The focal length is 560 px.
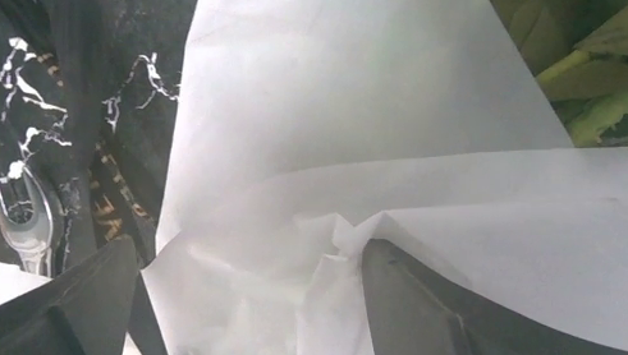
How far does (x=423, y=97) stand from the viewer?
131mm

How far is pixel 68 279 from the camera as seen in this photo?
0.106m

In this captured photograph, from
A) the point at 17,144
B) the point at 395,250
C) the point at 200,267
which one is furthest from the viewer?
the point at 17,144

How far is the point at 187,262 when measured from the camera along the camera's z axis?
156mm

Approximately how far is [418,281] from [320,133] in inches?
1.81

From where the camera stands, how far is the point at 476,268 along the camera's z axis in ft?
0.449

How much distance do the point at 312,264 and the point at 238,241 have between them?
0.021 meters

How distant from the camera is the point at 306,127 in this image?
13.9cm

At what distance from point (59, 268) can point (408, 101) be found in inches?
8.67

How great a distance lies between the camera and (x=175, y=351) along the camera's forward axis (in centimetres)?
16.5

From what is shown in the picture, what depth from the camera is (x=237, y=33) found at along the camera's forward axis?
14.2 centimetres

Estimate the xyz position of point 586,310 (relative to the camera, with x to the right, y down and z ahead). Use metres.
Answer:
(0.065, 0.032, 0.139)

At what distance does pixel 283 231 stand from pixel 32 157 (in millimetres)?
184

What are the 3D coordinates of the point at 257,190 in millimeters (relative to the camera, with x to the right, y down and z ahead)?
(-15, 4, 145)

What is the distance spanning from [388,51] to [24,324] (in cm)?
9.4

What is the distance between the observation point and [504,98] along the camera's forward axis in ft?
0.419

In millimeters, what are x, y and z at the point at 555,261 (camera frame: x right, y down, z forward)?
(56, 20, 136)

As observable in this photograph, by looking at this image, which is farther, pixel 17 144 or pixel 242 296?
pixel 17 144

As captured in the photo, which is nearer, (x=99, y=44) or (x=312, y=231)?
(x=312, y=231)

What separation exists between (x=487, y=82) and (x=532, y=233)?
0.037m

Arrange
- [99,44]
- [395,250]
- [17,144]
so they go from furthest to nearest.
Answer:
[17,144], [99,44], [395,250]

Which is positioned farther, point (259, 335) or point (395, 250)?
point (259, 335)

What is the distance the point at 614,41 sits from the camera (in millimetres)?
104
